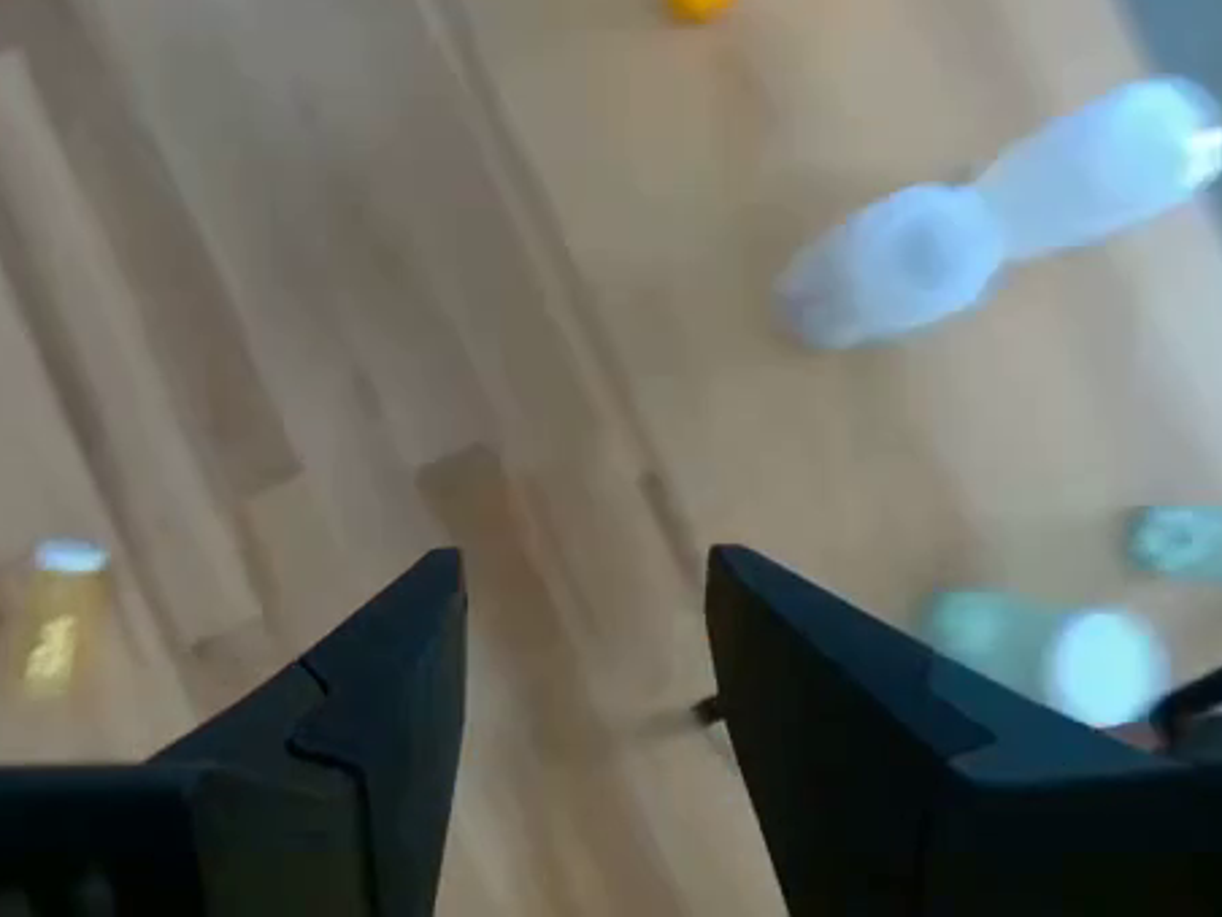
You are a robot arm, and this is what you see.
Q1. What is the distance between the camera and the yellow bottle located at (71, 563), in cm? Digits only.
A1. 36.6

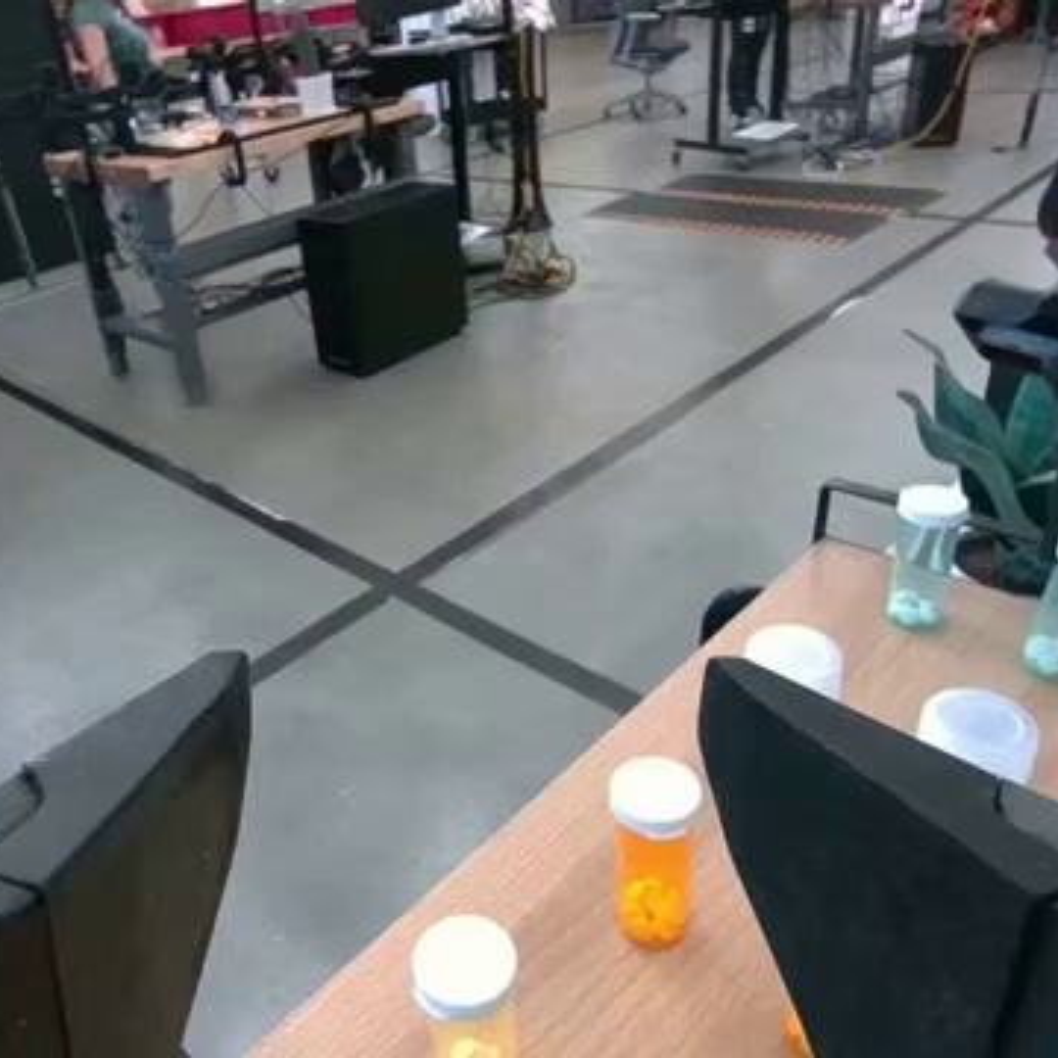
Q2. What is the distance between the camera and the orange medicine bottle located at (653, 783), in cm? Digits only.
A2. 28.3

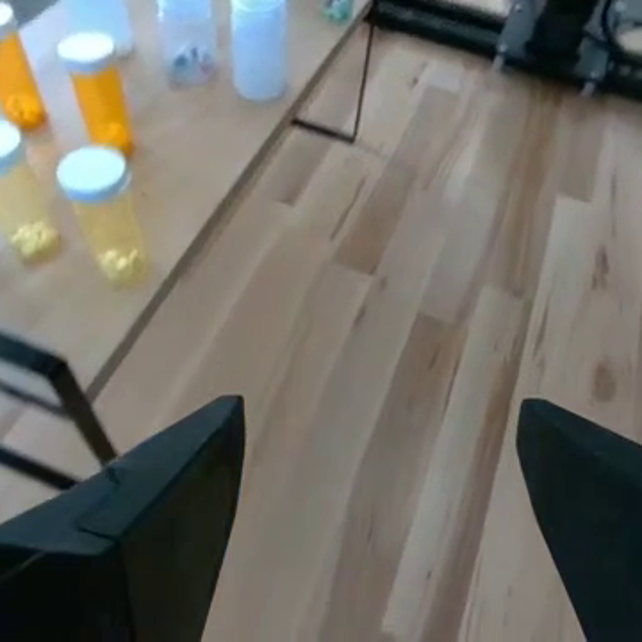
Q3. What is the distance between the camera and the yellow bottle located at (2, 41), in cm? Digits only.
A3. 28.7

